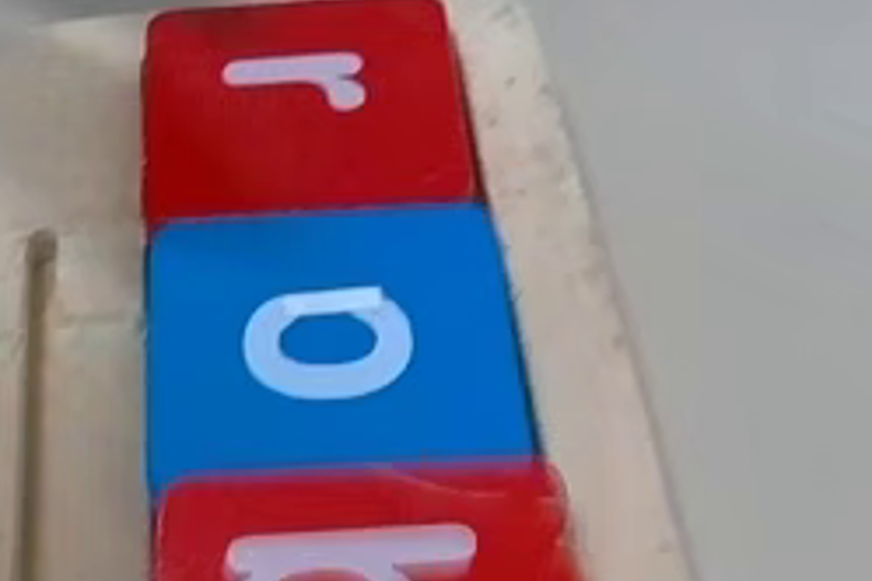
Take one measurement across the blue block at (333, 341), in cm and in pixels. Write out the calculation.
Physical span ~ 3.1 cm
Edges: (149, 362), (511, 322)
Span in pixels = sqrt((511 - 149)**2 + (362 - 322)**2) = 364 px
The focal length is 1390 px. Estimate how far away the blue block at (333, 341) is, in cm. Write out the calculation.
Distance = focal length * physical span / span in pixels = 1390 * 3.1 / 364 = 11.8 cm
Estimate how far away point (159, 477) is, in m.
0.112
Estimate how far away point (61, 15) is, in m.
0.158
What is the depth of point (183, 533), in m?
0.100
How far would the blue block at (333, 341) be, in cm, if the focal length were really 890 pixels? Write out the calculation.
Distance = focal length * physical span / span in pixels = 890 * 3.1 / 364 = 7.6 cm
